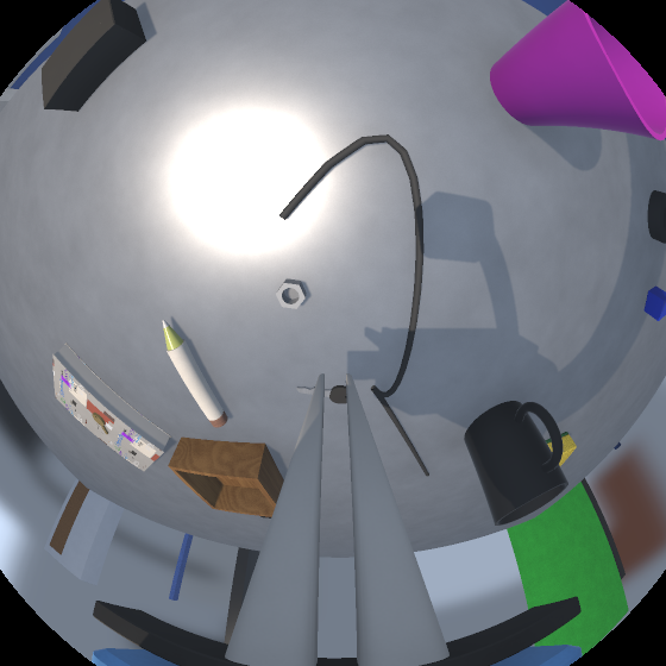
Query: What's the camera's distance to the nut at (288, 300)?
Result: 15.9 cm
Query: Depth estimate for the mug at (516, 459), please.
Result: 16.2 cm
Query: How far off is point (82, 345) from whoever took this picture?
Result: 18.4 cm
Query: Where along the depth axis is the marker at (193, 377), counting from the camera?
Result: 17.9 cm
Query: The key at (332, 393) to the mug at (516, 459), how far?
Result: 17.7 cm
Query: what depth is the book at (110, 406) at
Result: 20.3 cm
